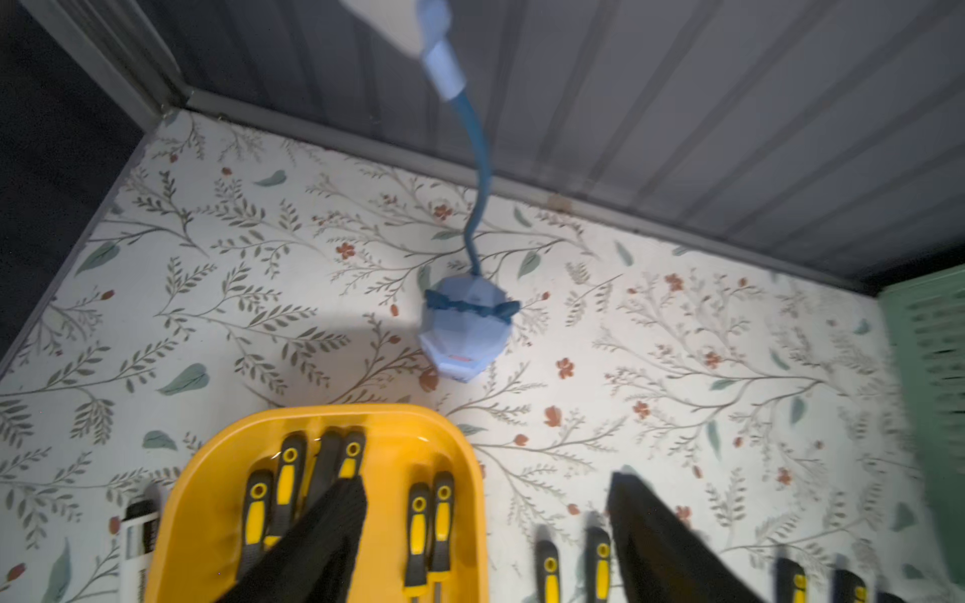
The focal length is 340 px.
What is the Euclidean distance from the gripper fingertips to the organiser seen at column 417, row 444?
A) 27.6 centimetres B) 17.4 centimetres
B
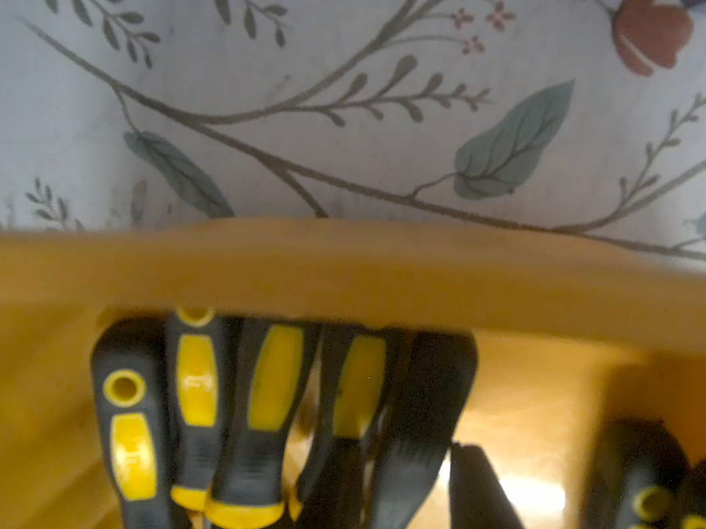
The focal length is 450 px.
What is the Euclidean distance from the gripper fingertips to the black-and-yellow file handle seen at column 128, row 361?
A) 3.9 centimetres B) 9.7 centimetres C) 15.4 centimetres D) 6.1 centimetres
D
